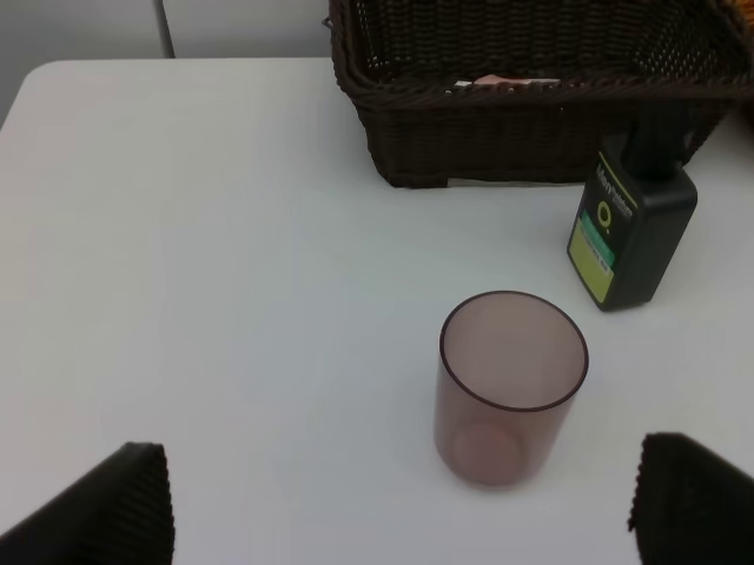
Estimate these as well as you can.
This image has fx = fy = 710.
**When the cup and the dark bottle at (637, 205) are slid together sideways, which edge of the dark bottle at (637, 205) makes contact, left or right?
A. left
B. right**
A

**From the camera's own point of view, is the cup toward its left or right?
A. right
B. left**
A

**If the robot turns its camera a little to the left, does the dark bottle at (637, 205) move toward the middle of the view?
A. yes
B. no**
B

